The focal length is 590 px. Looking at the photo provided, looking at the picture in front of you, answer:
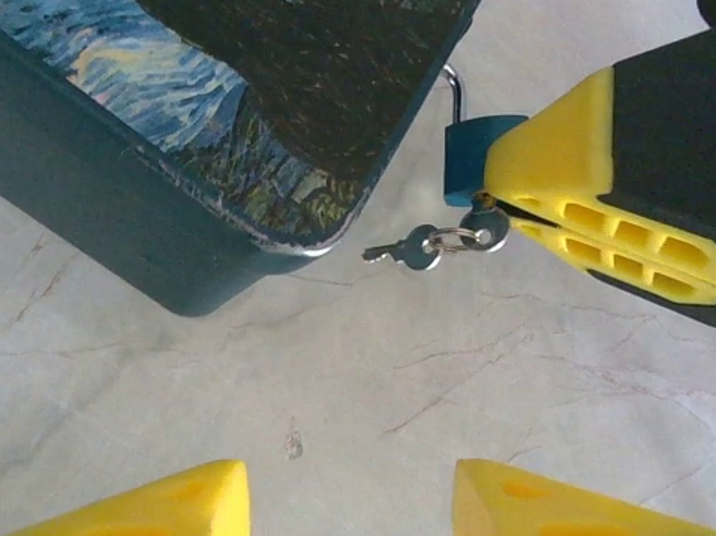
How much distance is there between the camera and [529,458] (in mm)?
217

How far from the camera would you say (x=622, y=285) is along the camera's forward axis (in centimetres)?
16.6

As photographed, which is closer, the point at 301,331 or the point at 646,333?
the point at 301,331

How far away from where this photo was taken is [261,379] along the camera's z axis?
0.173 metres

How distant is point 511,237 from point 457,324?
0.163 feet

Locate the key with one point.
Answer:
[483, 225]

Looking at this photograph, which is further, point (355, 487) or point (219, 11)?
point (355, 487)

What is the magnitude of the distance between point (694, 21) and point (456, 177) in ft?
1.027

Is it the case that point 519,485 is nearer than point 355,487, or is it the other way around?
point 519,485

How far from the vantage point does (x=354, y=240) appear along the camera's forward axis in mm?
203

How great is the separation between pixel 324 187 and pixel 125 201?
4.0cm

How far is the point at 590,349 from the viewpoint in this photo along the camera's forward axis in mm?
249

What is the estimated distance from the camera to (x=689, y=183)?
0.125 metres

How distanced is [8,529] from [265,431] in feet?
0.219

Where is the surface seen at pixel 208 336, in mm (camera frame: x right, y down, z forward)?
(-43, 20, 169)

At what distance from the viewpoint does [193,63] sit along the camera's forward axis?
0.105 metres

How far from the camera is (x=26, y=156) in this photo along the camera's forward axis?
12.1cm

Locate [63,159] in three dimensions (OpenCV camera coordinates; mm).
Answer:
(-58, -21, 114)
